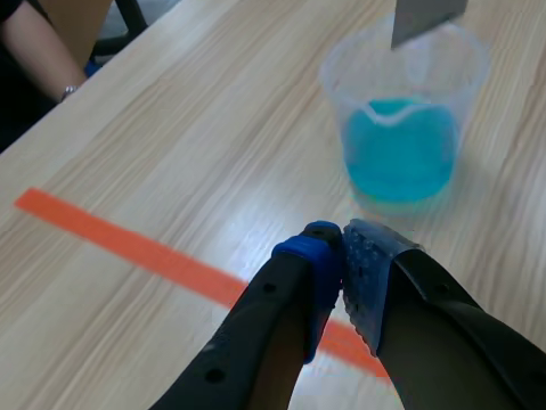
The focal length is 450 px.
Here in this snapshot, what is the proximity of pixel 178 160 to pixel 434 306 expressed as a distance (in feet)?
1.025

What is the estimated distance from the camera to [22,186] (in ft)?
1.265

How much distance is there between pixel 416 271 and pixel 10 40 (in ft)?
2.446

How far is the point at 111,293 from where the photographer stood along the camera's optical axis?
0.300 metres

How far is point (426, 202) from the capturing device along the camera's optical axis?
0.974 feet

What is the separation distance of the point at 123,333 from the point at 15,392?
68 mm

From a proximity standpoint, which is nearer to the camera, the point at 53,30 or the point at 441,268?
the point at 441,268

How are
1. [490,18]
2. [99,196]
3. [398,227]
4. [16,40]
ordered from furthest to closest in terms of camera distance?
[16,40]
[490,18]
[99,196]
[398,227]

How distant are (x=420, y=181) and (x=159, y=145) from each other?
220 millimetres

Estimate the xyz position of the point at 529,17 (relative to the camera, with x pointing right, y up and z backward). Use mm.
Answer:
(240, 176, -406)

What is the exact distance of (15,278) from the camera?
324 mm

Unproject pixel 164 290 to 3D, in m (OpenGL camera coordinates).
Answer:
(-0.069, -0.056, -0.293)

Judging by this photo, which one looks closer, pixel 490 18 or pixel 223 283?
pixel 223 283

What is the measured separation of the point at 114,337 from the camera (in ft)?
0.913

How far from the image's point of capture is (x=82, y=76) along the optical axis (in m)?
0.684

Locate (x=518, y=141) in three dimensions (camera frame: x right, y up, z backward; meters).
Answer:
(0.179, 0.046, -0.315)

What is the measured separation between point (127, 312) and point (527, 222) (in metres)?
0.260

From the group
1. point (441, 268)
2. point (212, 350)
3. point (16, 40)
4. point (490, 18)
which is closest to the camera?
point (212, 350)

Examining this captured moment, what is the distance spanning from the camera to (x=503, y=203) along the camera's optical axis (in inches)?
11.20

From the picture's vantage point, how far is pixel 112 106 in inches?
17.10

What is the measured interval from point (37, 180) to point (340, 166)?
0.252 meters

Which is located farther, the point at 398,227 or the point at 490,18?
the point at 490,18

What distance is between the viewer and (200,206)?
1.093 feet
